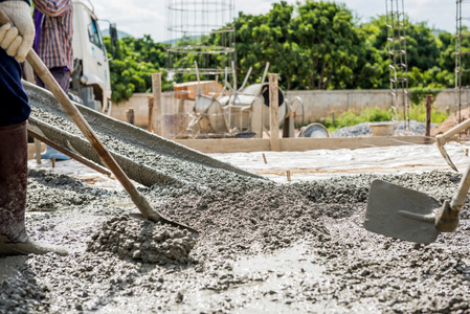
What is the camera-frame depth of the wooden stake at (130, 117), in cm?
844.5
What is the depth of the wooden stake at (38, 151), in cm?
515.8
